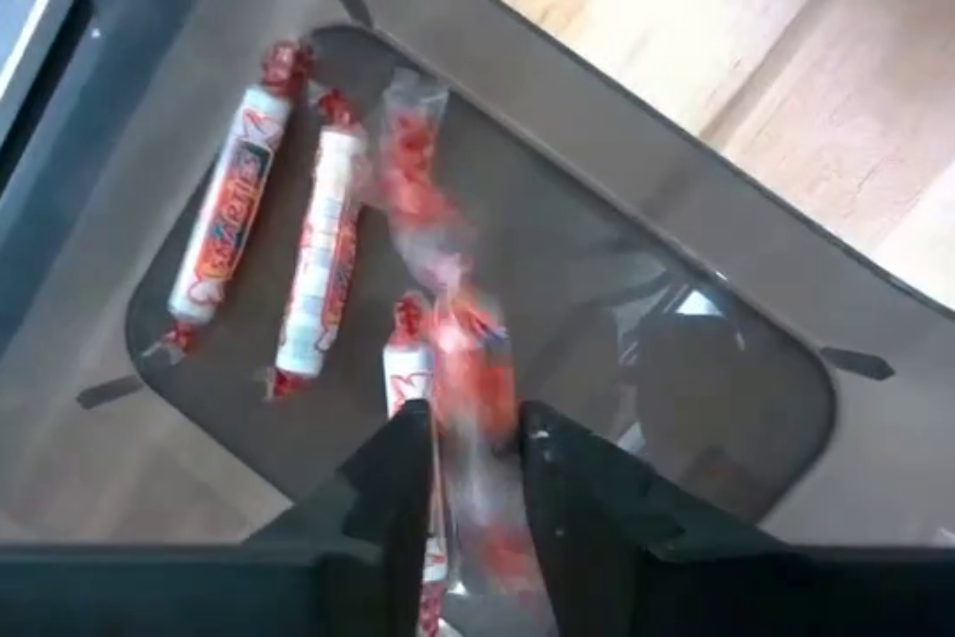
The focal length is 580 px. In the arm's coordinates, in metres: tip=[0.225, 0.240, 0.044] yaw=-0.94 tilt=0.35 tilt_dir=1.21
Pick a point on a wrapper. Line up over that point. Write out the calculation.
Wrapper: at (326, 255)
Going straight down, the gripper lands at: (496, 386)
Offset right in the image ≈ -0.042 m
Offset up in the image ≈ 0.034 m
Image right, in the arm's axes = (cos(yaw), sin(yaw)) = (cos(-0.94), sin(-0.94)) = (0.590, -0.808)
Image up, in the arm's axes = (-sin(yaw), cos(yaw)) = (0.808, 0.590)
Move = offset right · image right + offset up · image up = -0.042 · (0.590, -0.808) + 0.034 · (0.808, 0.590) = (0.003, 0.054) m
Goal = tip + move = (0.225, 0.240) + (0.003, 0.054) = (0.228, 0.294) m
Length of the move = √(0.003² + 0.054²) = 0.054 m
Already lined up (within 0.02 m)? 0.054 ≥ 0.02, so no
